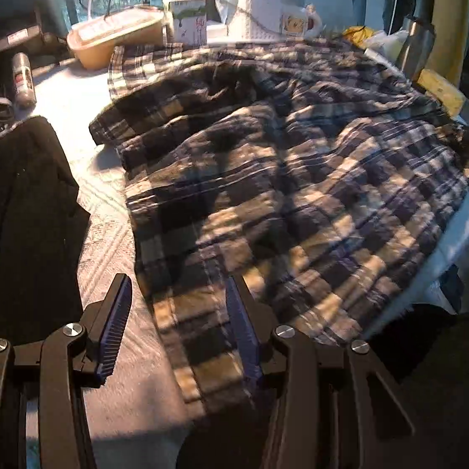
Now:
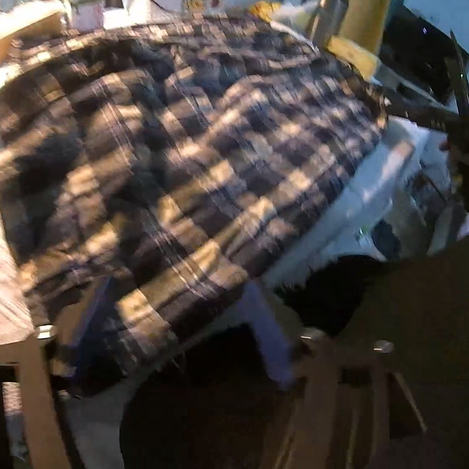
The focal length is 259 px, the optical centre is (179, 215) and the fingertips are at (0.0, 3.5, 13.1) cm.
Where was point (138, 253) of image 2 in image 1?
[276, 299]
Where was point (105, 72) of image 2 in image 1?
[230, 101]
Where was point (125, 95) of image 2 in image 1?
[260, 133]
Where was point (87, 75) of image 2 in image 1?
[208, 99]
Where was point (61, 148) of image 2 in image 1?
[201, 185]
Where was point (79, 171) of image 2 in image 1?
[222, 212]
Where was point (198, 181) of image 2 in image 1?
[324, 232]
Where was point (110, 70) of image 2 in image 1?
[235, 100]
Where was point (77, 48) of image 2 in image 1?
[194, 68]
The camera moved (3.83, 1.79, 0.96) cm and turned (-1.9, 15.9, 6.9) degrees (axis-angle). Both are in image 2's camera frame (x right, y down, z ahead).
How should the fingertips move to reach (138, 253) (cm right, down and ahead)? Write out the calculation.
Match in image 1: (276, 299)
Lens distortion: too large to triangulate
Depth ≈ 12.8 cm
Right of the camera = (x - centre x) × depth / focal length = (138 - 179) × 12.8 / 259 = -2.0 cm
Down from the camera = (y - centre y) × depth / focal length = (253 - 215) × 12.8 / 259 = 1.9 cm
Offset = (right, down, depth) - fingertips = (-2.0, 1.9, 12.8) - (0.0, 3.5, 13.1) = (-2.0, -1.6, -0.3) cm
Between the fingers? maybe
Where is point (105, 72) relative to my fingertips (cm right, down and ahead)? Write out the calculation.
Match in image 1: (230, 101)
Lens distortion: too large to triangulate
Depth ≈ 19.6 cm
Right of the camera ≈ -6.6 cm
Down from the camera ≈ -12.6 cm
Offset = (right, down, depth) - fingertips = (-6.6, -12.6, 19.6) - (0.0, 3.5, 13.1) = (-6.6, -16.1, 6.5) cm
Between the fingers? no
